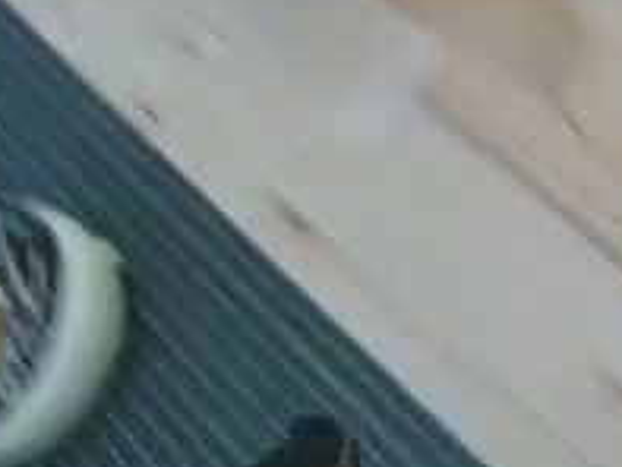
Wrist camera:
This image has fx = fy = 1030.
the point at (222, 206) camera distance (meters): 0.342
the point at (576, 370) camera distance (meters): 0.269
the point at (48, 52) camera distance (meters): 0.403
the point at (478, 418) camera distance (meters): 0.278
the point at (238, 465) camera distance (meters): 0.307
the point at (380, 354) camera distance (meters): 0.298
